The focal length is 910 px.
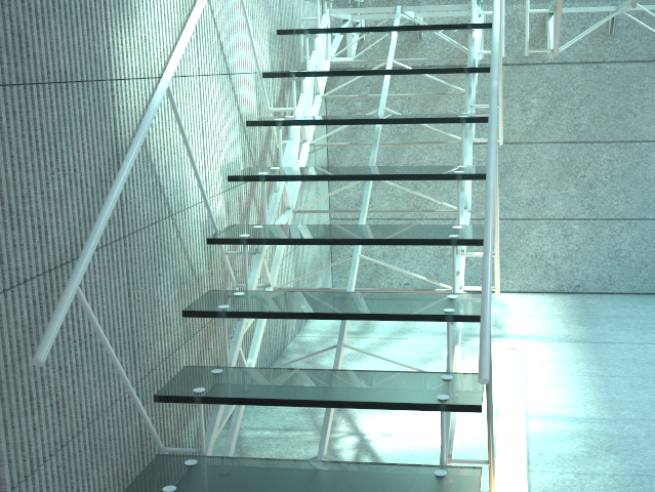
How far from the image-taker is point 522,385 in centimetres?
348

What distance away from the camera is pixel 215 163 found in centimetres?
312

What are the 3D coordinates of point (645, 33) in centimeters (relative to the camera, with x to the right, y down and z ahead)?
(159, -107, 448)

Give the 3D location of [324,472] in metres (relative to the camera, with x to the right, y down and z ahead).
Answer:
(-0.01, 0.55, 2.21)

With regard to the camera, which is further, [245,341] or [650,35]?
[650,35]

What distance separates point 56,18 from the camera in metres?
2.06

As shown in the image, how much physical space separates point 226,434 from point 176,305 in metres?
0.61

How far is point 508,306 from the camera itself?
15.1ft

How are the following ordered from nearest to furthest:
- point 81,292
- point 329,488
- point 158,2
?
point 81,292 → point 329,488 → point 158,2

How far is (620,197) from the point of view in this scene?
4.66m

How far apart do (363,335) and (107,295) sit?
6.74 ft

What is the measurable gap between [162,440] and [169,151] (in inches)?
33.3

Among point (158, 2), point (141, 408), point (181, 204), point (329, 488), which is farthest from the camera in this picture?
point (181, 204)

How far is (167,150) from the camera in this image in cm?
271

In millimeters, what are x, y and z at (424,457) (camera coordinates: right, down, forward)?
(311, 677, 2884)

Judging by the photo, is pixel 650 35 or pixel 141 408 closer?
pixel 141 408

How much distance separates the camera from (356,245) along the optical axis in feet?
9.35

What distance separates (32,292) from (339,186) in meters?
3.09

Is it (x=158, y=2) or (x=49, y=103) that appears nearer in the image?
(x=49, y=103)

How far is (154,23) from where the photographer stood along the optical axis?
2610 mm

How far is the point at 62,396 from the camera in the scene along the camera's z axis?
2096mm

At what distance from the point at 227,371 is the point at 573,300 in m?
2.68

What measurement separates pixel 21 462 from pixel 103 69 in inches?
37.9
